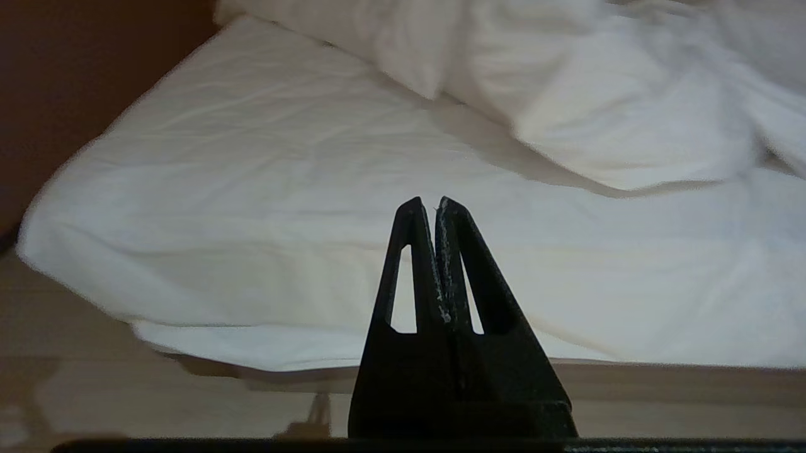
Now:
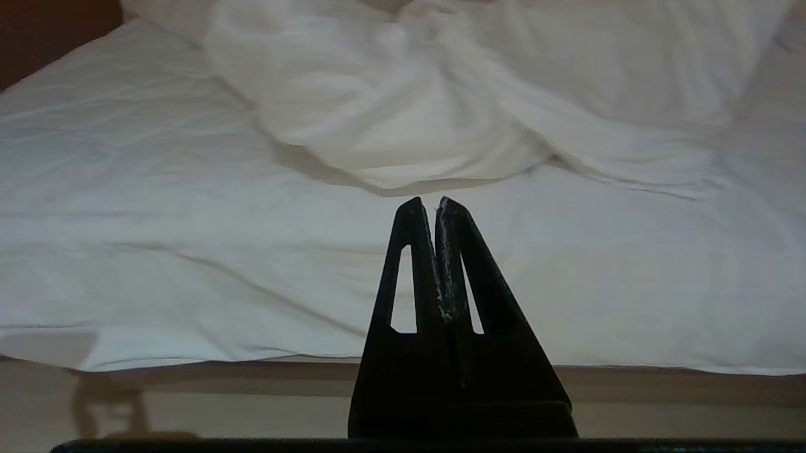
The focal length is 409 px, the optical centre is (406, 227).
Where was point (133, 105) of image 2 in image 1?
[298, 102]
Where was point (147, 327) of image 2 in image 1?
[333, 328]
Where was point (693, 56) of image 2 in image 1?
out of view
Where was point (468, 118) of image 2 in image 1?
[725, 121]
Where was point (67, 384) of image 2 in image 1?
[191, 383]
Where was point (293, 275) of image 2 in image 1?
[516, 276]
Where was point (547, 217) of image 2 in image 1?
[777, 219]
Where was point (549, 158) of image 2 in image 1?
[763, 161]
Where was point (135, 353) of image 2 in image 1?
[318, 353]
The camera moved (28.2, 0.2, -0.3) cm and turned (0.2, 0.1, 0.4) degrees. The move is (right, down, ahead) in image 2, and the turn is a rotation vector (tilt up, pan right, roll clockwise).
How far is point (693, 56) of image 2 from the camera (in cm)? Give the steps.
Same point in image 1: out of view, so can't triangulate
Estimated depth: about 55.7 cm
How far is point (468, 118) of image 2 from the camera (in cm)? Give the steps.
Same point in image 1: (725, 121)
Lens distortion: small
Without the rotation = (725, 121) rotated by (-0.2, -0.1, -0.4) degrees = (723, 120)
Shift in x = 723 - 468 = 255 px
Pixels from centre = 723 - 406 = 317 px
Depth = (focal length * move right - pixels from centre * move ahead) / shift = (409 * 28.2 - 317 * (-0.3)) / 255 = (11533.8 - (-95.1)) / 255 = 11628.9 / 255 = 45.6 cm
